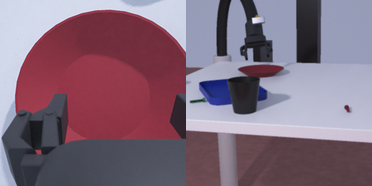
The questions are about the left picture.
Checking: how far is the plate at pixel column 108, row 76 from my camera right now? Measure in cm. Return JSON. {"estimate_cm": 19.4}
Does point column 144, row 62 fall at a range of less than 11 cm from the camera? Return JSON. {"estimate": false}
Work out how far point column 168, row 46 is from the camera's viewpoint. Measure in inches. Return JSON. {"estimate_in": 7.0}
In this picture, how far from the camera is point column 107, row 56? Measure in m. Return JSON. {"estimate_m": 0.200}
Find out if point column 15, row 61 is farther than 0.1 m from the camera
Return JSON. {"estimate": true}
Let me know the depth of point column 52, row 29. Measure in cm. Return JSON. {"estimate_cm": 18.9}
